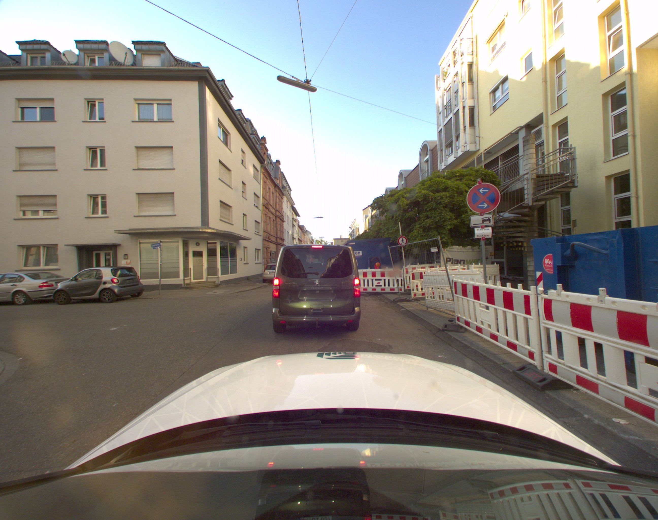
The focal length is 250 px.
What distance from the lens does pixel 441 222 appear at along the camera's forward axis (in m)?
9.45

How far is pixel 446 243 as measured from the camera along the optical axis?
9.88 metres

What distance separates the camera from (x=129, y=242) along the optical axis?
14.3 m

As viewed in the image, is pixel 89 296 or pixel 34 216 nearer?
pixel 89 296

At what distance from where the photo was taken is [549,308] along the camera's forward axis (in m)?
2.79

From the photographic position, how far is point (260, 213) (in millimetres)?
26348

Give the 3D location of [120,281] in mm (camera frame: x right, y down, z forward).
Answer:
(-9405, 992, 10883)

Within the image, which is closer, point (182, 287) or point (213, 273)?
point (182, 287)

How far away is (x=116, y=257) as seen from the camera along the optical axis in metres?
14.2

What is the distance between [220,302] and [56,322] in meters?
4.31

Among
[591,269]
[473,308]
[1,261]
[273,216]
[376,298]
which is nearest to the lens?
[591,269]

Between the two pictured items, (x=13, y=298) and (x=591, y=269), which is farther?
(x=13, y=298)

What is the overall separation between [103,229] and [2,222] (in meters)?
5.48

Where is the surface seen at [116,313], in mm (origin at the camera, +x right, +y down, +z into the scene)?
(-7088, 1762, 8056)

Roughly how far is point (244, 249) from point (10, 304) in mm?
12714

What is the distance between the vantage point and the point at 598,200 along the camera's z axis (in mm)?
8839

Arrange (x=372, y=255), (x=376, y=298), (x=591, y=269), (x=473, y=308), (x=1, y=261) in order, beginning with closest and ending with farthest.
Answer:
(x=591, y=269), (x=473, y=308), (x=376, y=298), (x=372, y=255), (x=1, y=261)

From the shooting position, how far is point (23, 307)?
33.3 feet

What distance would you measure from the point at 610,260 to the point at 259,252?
2576 centimetres

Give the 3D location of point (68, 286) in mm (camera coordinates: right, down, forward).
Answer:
(-11239, 1148, 10451)

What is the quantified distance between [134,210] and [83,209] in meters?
2.90

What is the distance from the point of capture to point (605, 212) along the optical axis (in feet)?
28.5

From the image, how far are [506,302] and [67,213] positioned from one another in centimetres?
2088
